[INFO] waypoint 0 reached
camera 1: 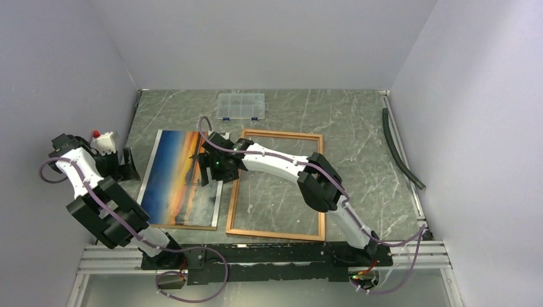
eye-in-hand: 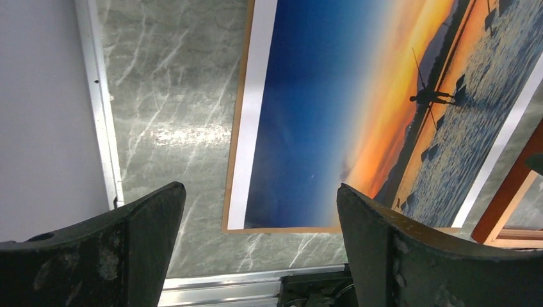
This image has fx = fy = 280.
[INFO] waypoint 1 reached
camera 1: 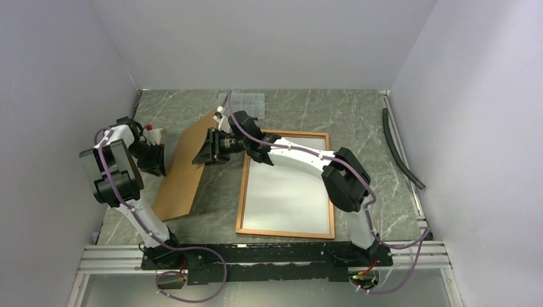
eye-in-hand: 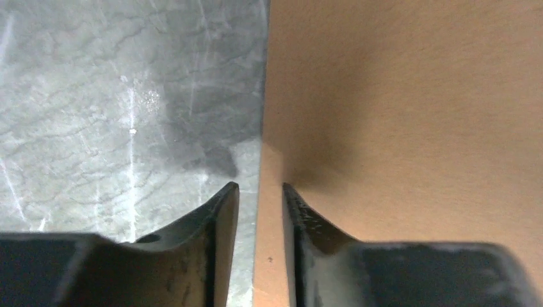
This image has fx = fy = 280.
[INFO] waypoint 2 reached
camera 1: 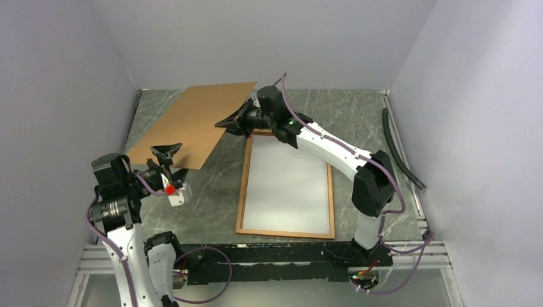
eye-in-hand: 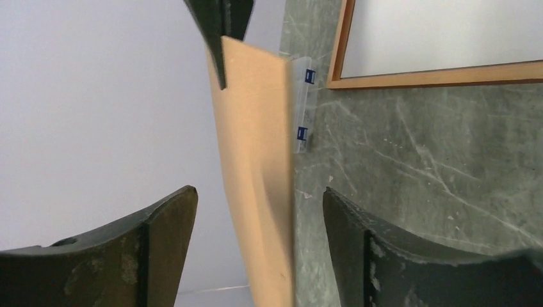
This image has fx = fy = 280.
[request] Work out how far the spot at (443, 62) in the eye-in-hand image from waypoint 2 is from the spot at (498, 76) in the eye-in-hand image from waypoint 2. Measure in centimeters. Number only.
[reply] 7.7
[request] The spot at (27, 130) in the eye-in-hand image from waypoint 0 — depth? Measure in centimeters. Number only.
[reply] 19.8
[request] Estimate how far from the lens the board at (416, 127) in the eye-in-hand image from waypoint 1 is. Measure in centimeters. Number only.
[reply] 12.9
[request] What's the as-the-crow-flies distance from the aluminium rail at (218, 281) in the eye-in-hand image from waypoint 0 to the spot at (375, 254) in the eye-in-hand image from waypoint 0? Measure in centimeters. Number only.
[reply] 26.9
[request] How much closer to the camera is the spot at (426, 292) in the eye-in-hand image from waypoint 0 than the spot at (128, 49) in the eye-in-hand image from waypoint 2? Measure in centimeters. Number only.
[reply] 52.0
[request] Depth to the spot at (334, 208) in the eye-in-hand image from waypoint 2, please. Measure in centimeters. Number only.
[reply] 11.3
